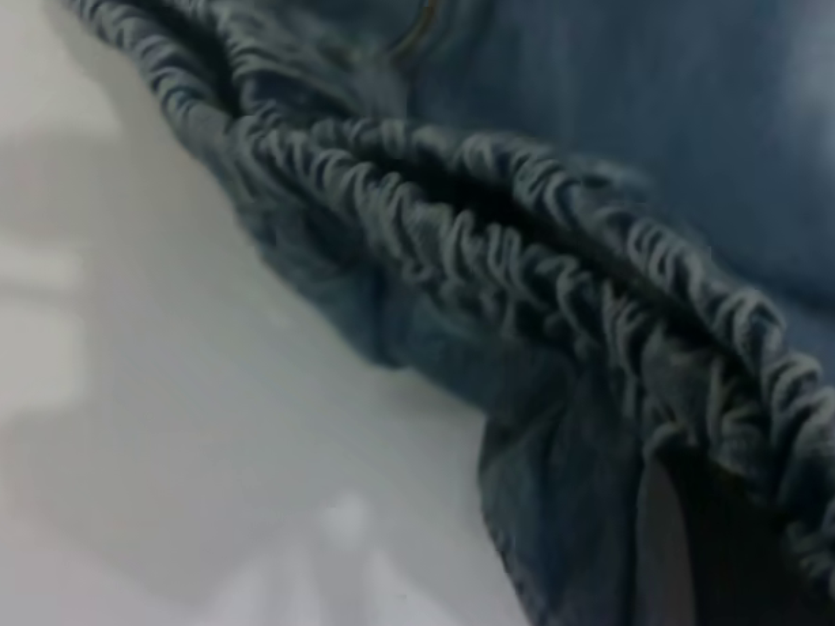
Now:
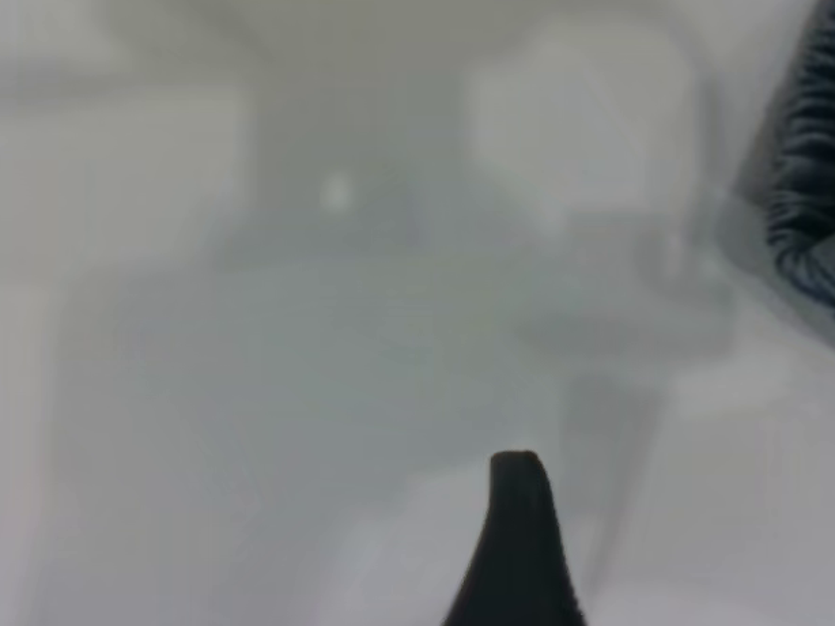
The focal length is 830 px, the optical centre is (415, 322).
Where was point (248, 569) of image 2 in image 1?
out of view
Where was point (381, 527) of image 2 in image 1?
out of view
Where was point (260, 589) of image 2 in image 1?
out of view
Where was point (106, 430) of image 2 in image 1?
out of view
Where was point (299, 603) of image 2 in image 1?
out of view
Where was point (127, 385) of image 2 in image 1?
out of view
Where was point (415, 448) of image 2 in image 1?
out of view
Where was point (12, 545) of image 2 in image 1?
out of view
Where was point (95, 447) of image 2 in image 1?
out of view
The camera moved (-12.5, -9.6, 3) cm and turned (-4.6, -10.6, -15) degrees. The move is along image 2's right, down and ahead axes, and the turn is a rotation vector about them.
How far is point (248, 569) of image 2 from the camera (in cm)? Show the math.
Match in image 1: out of view, so can't triangulate
Depth ≈ 27.8 cm
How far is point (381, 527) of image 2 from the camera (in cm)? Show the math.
Match in image 1: out of view, so can't triangulate
Depth ≈ 28.4 cm
